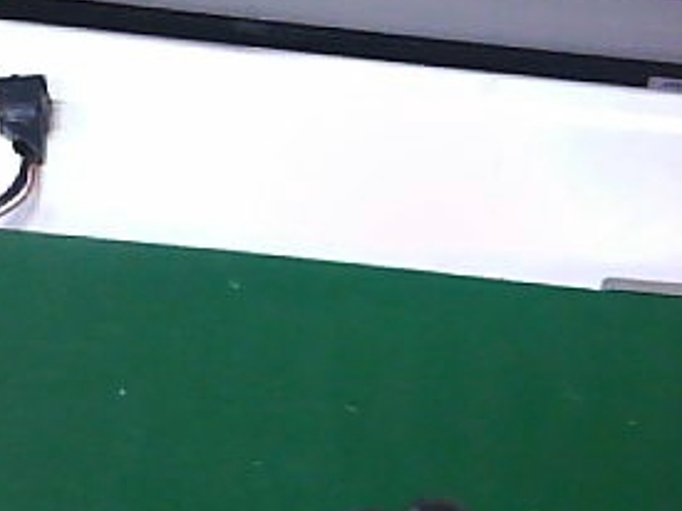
- the spot at (x=209, y=90) depth value: 0.52 metres.
- which nearer the spot at (x=75, y=328) or the spot at (x=576, y=214): The spot at (x=75, y=328).
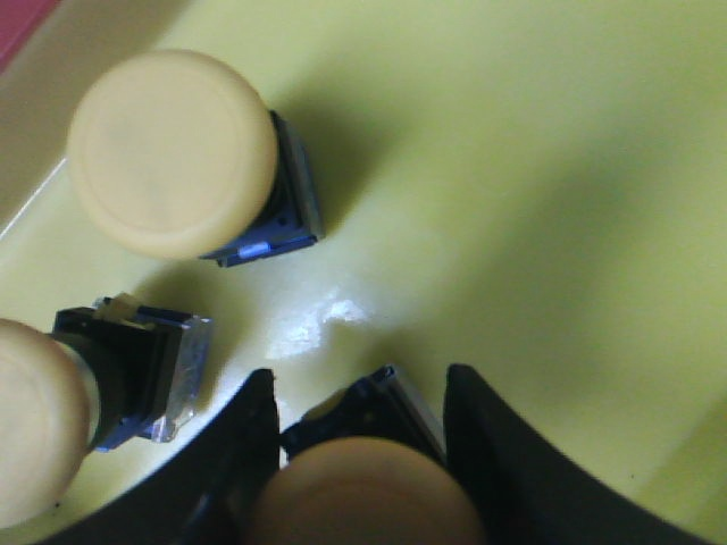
- the spot at (x=189, y=459) depth value: 0.08 metres.
- which nearer the spot at (x=385, y=194) or the spot at (x=300, y=486): The spot at (x=300, y=486).
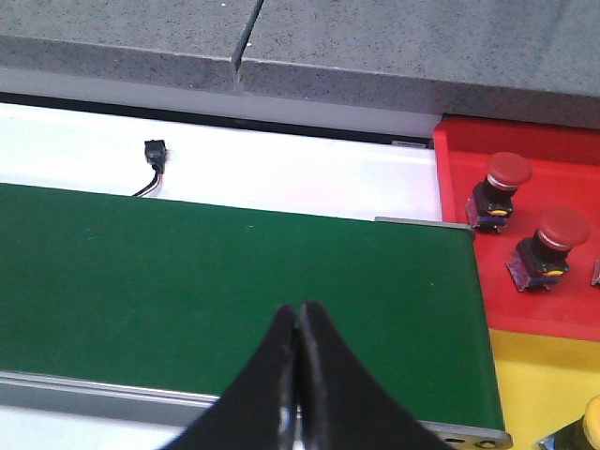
- the spot at (x=531, y=368) depth value: 0.36 metres.
- which nearer the spot at (x=570, y=147) or the spot at (x=67, y=292): The spot at (x=67, y=292).
